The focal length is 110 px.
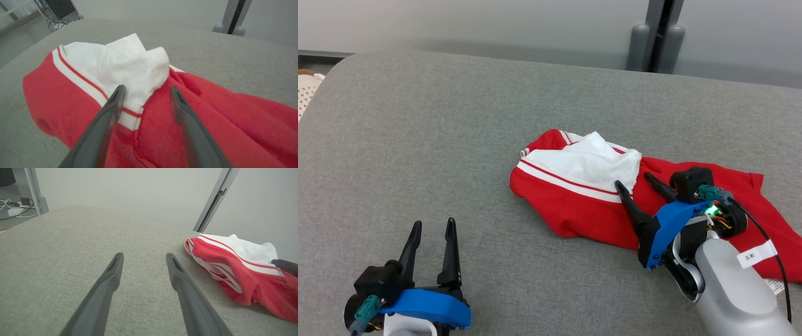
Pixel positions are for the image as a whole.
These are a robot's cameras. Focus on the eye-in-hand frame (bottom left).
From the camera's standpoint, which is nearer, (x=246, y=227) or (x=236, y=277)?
(x=236, y=277)

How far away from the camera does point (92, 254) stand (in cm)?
20.5

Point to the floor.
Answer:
[15, 194]

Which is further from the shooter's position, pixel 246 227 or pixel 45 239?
pixel 246 227

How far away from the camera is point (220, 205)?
0.615 m

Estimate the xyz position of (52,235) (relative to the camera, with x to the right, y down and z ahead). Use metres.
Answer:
(-0.198, -0.025, 0.229)

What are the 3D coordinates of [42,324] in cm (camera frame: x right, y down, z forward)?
(-11.4, 8.2, 11.4)

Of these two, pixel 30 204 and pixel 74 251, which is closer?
pixel 74 251

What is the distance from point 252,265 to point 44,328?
29.8 centimetres

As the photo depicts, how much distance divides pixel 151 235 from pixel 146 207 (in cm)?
41.5

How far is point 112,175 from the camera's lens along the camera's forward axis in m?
0.585

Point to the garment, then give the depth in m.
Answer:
[244, 270], 0.161 m

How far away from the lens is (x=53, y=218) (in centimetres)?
29.5

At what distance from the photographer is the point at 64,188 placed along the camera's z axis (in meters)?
0.655

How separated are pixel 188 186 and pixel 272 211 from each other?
0.485 meters

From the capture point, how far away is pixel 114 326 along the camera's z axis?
0.126m

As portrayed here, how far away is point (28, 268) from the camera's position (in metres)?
0.160

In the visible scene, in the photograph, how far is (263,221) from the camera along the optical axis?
24.44 inches

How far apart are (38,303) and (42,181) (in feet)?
2.818
